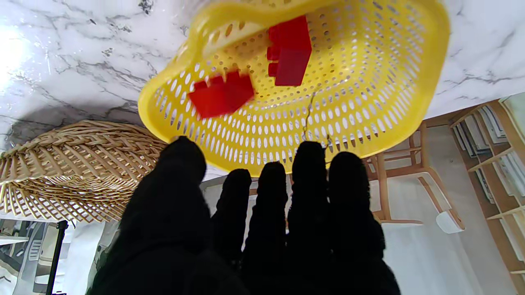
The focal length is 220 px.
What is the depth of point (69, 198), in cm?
40.2
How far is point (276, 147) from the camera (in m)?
0.233
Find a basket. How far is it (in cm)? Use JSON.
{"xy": [369, 82], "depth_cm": 18.6}
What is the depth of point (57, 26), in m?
0.146
